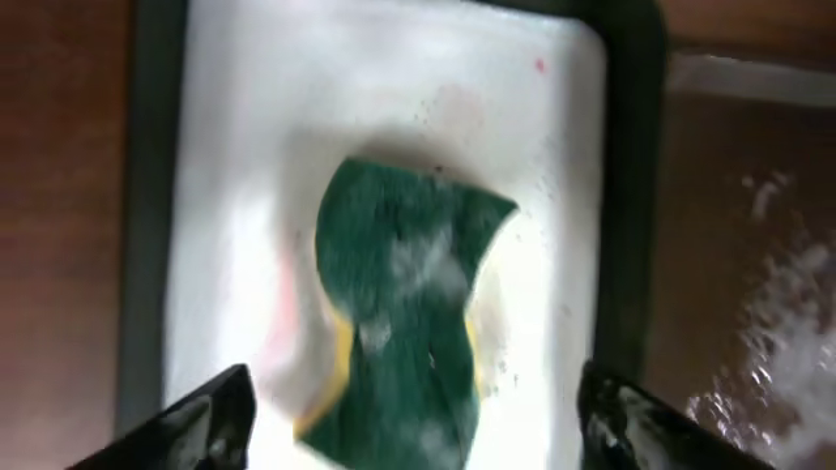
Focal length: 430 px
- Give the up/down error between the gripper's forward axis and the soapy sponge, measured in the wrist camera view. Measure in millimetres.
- Up 8 millimeters
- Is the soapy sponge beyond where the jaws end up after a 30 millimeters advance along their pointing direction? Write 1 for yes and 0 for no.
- 1
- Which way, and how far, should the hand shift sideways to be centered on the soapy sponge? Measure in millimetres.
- Left 3 millimeters
